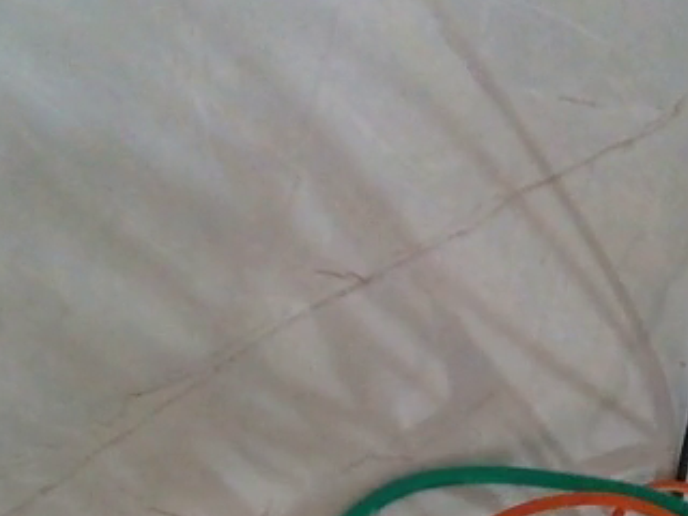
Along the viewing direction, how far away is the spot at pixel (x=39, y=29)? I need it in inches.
approximately 4.6 in
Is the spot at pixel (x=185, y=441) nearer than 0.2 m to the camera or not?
yes
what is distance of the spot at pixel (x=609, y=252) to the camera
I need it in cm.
approximately 13.7 cm
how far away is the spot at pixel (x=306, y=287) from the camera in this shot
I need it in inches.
approximately 5.0 in
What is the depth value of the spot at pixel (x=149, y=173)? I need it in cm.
approximately 12.0 cm
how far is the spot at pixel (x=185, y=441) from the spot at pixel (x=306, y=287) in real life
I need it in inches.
approximately 1.1 in
